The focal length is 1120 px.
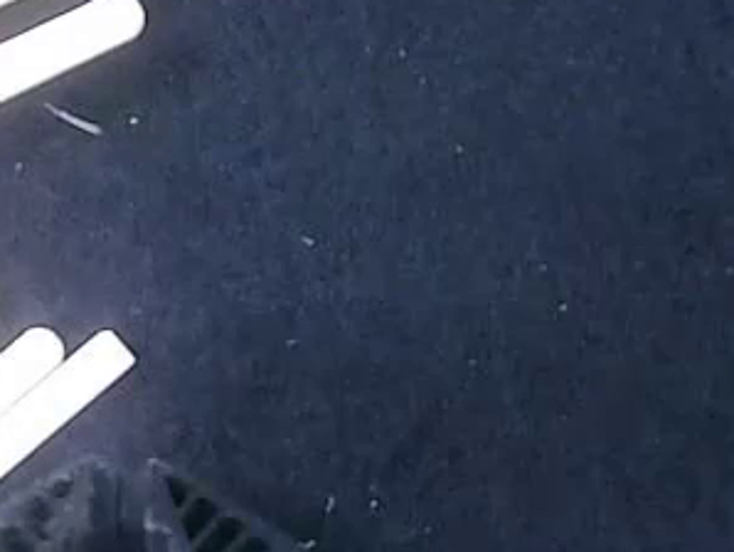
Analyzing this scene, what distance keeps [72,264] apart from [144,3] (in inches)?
1.33

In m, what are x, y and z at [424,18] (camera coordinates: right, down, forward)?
(0.007, -0.031, 0.140)

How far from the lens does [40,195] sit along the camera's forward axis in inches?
5.36

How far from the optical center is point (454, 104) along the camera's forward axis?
13.9 centimetres

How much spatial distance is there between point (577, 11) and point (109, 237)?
0.062m

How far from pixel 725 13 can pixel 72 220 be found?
0.081m

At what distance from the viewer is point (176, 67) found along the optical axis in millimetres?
139

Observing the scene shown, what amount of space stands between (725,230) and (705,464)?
0.089ft

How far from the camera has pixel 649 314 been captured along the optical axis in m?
0.137

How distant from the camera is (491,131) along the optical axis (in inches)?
5.46

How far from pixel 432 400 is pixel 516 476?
1.3 centimetres

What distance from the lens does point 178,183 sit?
0.137 m

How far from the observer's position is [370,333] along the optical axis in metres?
0.136

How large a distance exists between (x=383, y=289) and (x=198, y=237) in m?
0.023

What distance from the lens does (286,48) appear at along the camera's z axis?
13.9cm

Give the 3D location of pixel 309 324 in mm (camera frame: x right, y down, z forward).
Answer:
(-7, 6, 135)

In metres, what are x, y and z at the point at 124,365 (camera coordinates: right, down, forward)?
(-0.029, 0.011, 0.134)

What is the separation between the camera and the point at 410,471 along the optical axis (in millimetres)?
134
